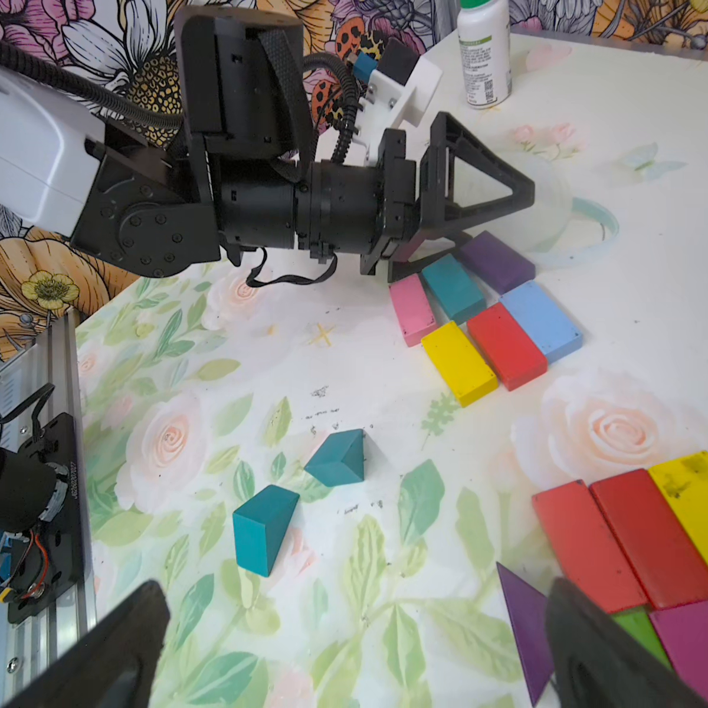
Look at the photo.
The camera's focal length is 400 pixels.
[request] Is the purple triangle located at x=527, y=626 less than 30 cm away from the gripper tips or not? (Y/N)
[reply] Y
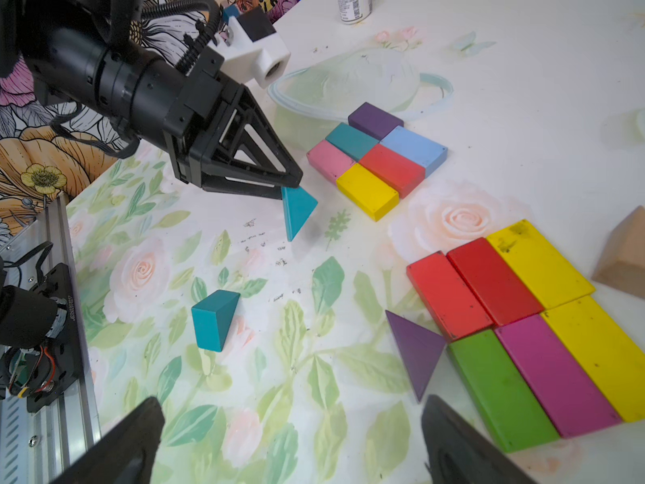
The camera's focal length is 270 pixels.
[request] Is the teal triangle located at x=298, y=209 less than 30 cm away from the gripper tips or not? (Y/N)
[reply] Y
